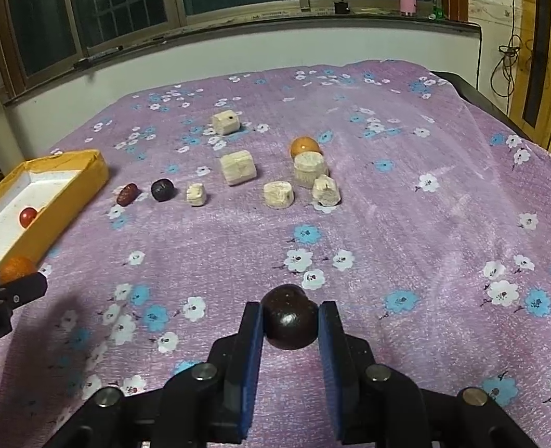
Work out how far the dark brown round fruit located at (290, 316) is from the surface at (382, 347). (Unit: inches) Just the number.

3.5

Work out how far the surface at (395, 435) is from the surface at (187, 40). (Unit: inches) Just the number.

59.4

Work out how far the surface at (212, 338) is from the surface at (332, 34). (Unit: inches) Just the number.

51.0

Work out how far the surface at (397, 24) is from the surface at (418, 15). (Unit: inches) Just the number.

4.0

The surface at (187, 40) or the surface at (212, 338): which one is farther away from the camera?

surface at (187, 40)

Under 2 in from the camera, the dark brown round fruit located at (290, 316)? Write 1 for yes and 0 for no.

0

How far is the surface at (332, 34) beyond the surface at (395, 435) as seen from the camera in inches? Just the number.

42.6

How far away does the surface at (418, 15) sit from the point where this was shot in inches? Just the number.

39.5

